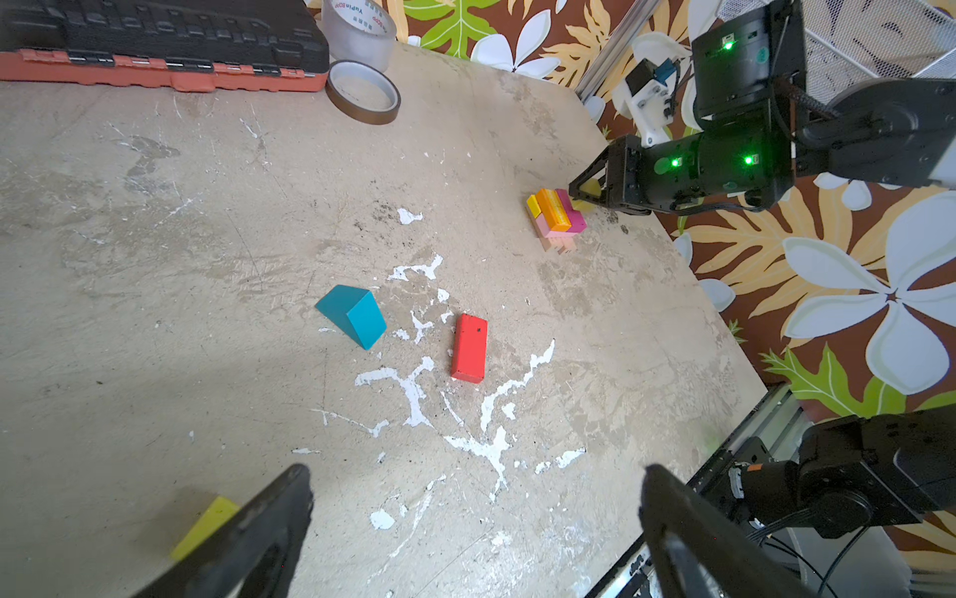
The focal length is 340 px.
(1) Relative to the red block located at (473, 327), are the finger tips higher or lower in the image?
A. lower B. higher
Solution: A.
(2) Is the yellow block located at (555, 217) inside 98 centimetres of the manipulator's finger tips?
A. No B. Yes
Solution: B.
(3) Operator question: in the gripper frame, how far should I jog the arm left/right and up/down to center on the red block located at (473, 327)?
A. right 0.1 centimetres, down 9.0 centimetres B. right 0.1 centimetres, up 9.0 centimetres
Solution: A.
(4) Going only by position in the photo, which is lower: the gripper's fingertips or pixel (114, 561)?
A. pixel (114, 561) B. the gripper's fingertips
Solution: A.
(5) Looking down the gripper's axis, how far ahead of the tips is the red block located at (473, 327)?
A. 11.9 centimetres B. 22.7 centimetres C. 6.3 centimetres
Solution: B.
